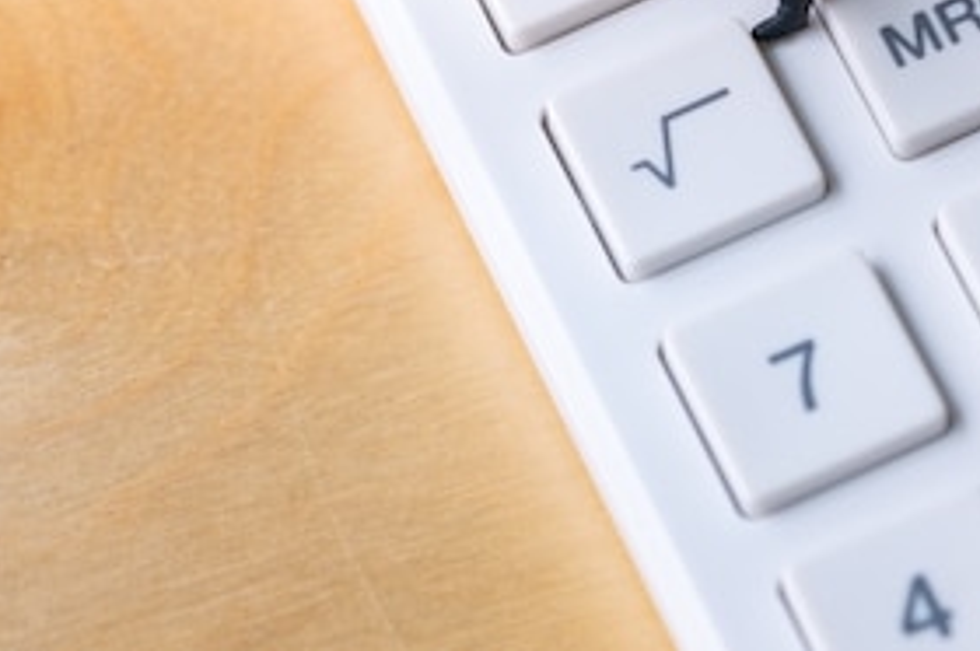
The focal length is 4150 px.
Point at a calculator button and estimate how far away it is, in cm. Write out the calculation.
Location: (803, 383)
Endpoints: (687, 407), (922, 362)
Apparent size = √((922 − 687)² + (407 − 362)²) = 239 px
Actual size ≈ 1.5 cm
Distance = focal length × actual size / apparent size = 4150 × 1.5 / 239 = 26.0 cm
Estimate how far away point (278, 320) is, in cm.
29.4
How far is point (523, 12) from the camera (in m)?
0.277
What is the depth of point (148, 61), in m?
0.301
